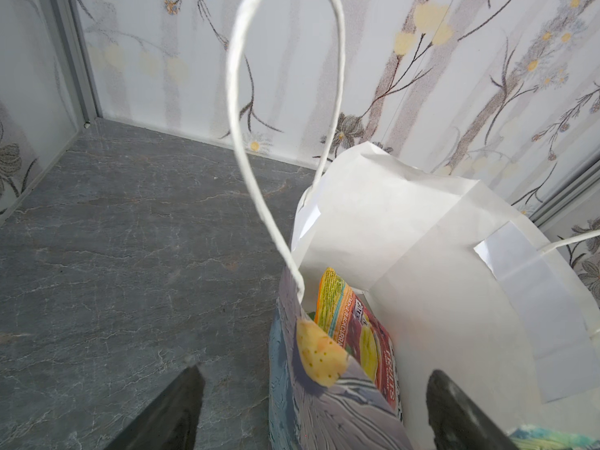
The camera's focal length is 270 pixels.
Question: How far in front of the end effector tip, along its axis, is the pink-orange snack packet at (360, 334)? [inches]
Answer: 5.0 inches more.

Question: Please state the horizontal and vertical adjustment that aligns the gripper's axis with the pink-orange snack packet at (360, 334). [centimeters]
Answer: The gripper should go 4.6 centimeters to the right and 11.7 centimeters down.

